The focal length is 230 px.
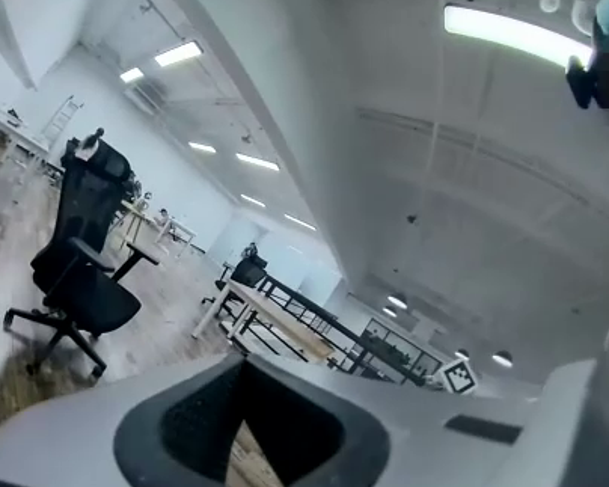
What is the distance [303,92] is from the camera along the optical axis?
6.501 ft

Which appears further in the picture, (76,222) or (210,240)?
(210,240)

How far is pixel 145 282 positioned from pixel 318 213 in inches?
105.19

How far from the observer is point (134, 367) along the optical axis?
1.17 metres

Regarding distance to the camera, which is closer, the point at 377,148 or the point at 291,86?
the point at 291,86

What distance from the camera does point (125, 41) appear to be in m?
2.73

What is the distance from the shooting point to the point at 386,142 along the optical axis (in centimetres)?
323.6

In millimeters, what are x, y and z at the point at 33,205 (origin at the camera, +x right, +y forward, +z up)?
(-3434, 1619, 518)

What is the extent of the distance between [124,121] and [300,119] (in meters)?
4.97

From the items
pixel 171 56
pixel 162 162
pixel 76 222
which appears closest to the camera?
pixel 76 222

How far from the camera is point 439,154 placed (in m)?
2.92

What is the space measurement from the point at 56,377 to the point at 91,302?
1.577 ft

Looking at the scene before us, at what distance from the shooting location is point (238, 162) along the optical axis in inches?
199.68

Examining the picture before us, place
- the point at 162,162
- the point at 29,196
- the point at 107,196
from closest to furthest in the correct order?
the point at 107,196
the point at 29,196
the point at 162,162

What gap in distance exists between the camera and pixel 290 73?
1.74m

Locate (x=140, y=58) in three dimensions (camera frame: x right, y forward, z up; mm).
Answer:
(-3199, 3209, 4088)

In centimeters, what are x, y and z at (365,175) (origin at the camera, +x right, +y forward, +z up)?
(110.9, 407.6, 119.0)

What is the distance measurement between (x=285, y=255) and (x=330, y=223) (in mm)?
1885

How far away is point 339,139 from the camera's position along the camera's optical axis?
113.33 inches

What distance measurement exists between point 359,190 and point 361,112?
1.51 meters

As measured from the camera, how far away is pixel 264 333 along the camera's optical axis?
330.4 centimetres

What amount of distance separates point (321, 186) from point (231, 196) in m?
3.27

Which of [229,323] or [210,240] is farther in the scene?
[210,240]
